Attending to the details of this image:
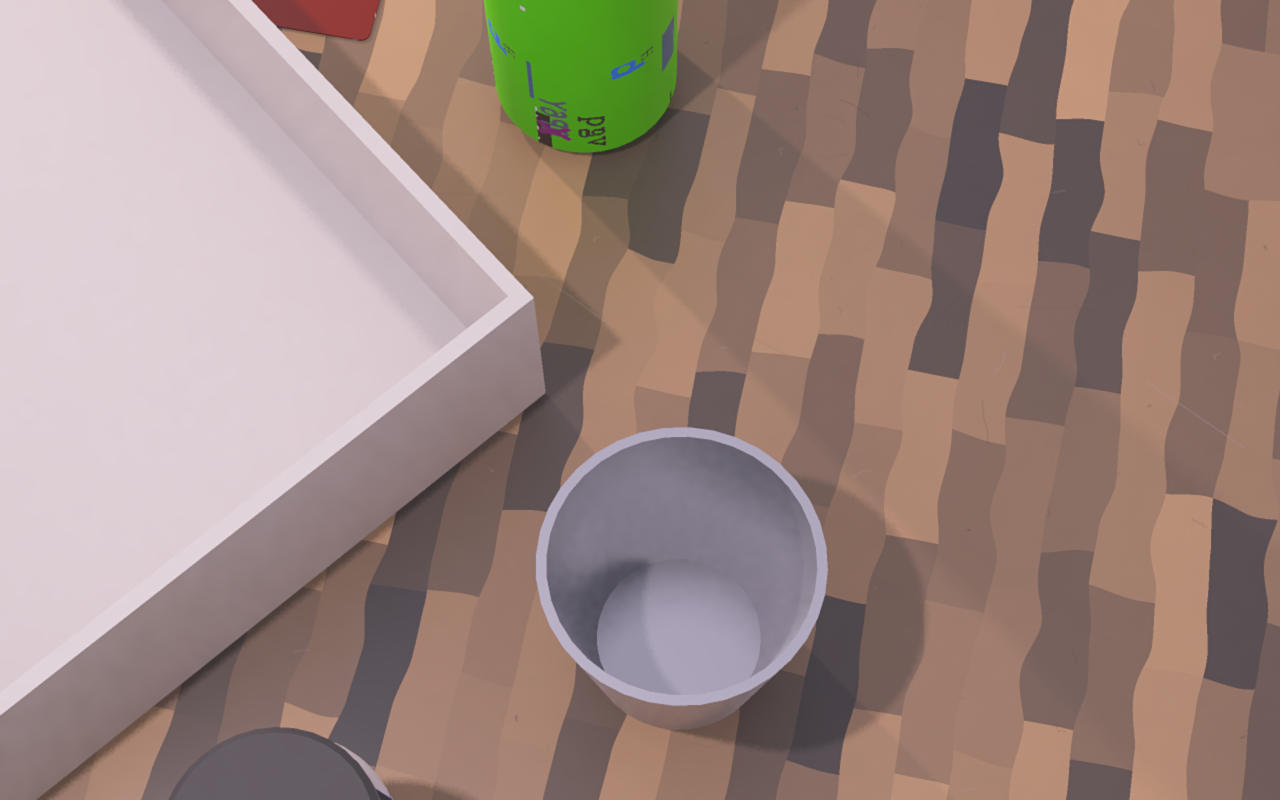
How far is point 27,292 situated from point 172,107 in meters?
0.085

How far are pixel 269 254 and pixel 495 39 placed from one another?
110 millimetres

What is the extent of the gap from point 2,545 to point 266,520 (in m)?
0.118

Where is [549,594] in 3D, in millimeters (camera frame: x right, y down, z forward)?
(-26, 56, 590)

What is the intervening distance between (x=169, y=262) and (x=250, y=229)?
3.0cm

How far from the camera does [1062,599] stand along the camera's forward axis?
67.3 centimetres

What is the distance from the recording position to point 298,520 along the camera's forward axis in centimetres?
63.2

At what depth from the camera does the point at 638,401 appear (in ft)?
2.299

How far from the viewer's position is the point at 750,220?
72.7 centimetres

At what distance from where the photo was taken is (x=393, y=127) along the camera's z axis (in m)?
0.742

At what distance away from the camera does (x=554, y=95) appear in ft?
2.289

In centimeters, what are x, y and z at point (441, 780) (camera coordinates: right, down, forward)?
(-6.3, 12.0, 65.1)

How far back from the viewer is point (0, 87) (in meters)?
0.746

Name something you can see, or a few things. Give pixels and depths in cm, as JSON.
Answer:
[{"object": "cup", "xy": [681, 573], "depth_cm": 67.3}]

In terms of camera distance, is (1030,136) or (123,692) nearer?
(123,692)

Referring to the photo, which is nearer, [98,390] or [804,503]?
[804,503]

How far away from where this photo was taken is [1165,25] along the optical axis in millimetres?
756

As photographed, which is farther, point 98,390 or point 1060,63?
point 1060,63
